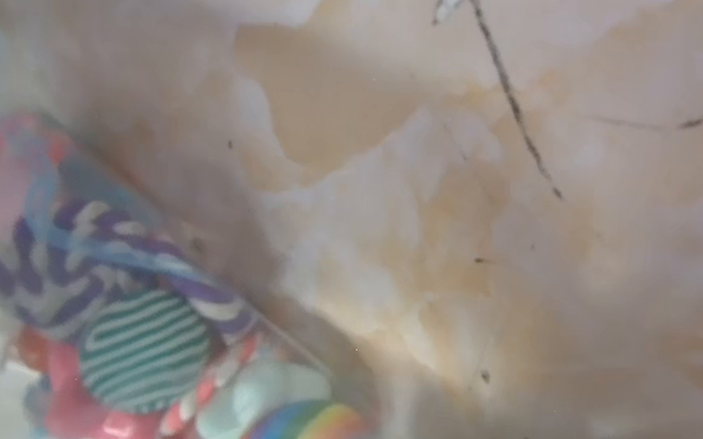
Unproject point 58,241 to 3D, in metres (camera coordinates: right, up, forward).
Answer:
(-0.056, -0.004, 0.130)

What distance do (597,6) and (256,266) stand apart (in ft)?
0.292

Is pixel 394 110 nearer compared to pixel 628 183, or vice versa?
pixel 628 183

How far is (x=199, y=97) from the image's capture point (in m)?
0.128

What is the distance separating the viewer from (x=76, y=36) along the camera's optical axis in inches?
5.98

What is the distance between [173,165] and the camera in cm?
14.0

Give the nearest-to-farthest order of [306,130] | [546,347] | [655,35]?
[655,35]
[546,347]
[306,130]

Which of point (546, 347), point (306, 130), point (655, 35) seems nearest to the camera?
point (655, 35)

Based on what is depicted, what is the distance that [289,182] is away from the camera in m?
0.117

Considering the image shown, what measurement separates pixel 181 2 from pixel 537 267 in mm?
89

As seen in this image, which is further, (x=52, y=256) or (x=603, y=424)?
(x=52, y=256)

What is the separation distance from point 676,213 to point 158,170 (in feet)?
0.381

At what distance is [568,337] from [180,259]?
0.276 ft

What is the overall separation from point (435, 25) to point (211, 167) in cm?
6.5

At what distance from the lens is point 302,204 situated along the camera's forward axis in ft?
0.381

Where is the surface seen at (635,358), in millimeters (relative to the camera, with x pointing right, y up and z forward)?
(44, -21, 76)

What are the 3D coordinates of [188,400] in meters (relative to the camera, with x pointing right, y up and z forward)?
(-0.029, -0.032, 0.115)

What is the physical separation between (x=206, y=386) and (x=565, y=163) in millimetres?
79

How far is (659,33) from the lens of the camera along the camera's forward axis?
64 mm

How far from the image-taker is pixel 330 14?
100mm

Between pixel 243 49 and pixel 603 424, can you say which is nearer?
pixel 603 424

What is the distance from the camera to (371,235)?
0.106 metres

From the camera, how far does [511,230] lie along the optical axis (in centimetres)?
8.6
